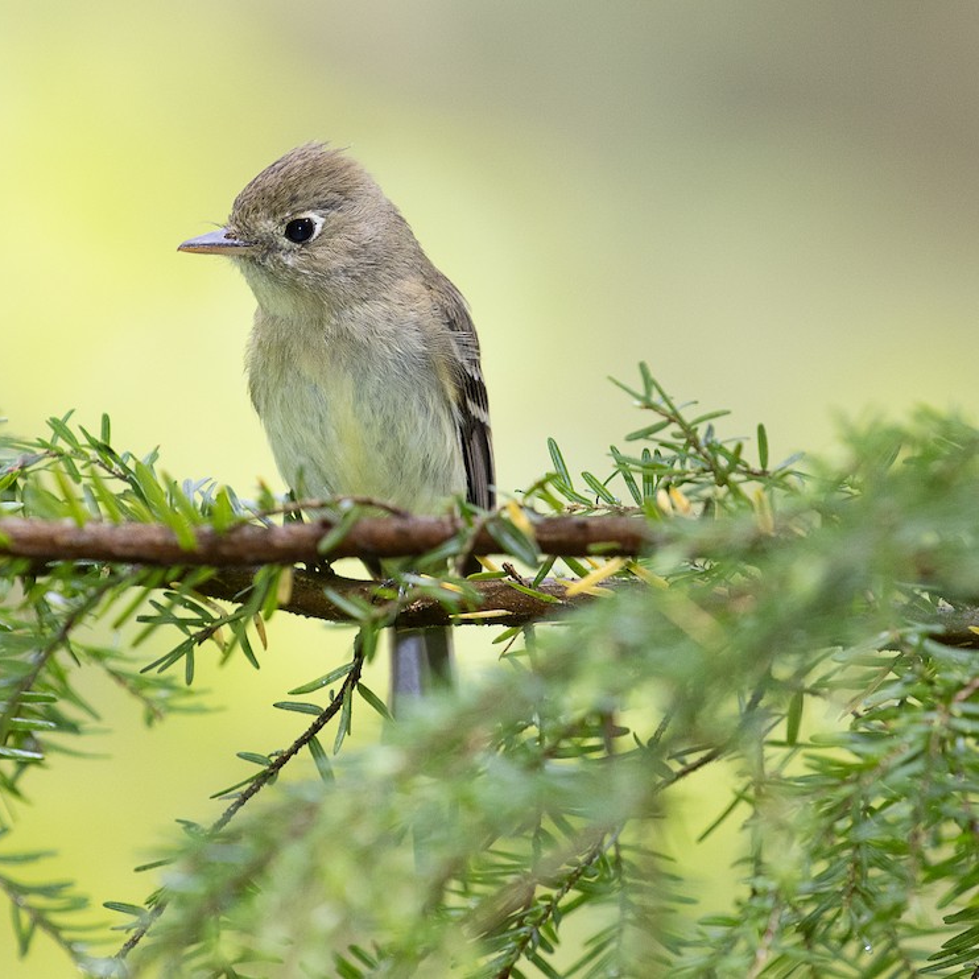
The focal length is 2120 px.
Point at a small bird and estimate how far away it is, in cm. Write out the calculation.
Pixel: (359, 356)
Edge pixels: (292, 152), (449, 680)
Size in pixels = √((449 - 292)² + (680 - 152)²) = 551 px
Real size ≈ 10.7 cm
Distance from the camera = focal length · real size / size in pixels = 2120 · 10.7 / 551 = 41.2 cm
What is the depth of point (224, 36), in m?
0.52
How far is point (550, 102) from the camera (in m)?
0.56
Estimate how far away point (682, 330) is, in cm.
52.0
